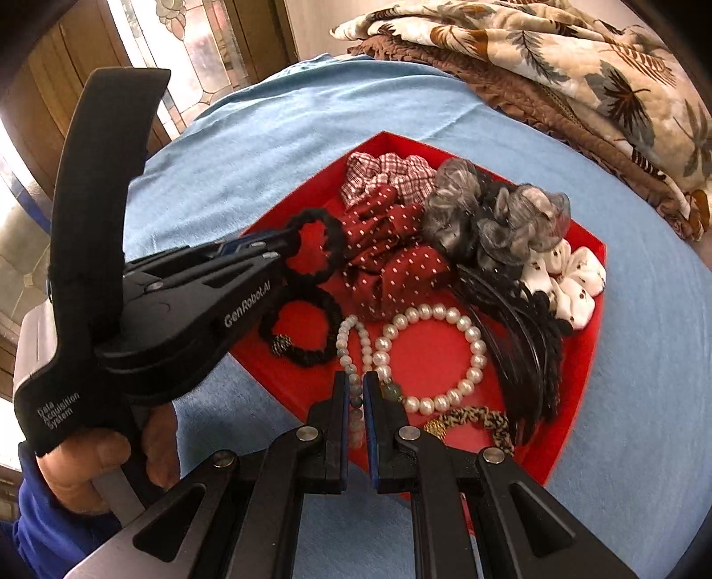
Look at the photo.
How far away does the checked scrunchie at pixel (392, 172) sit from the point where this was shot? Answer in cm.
~19.2 cm
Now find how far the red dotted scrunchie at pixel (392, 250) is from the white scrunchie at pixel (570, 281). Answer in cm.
~12.5 cm
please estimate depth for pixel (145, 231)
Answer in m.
~0.243 m
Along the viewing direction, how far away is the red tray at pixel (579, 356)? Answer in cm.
~12.7 cm
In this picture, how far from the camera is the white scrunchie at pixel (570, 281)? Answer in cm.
~13.9 cm
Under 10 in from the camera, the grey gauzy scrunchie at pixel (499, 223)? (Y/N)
Y
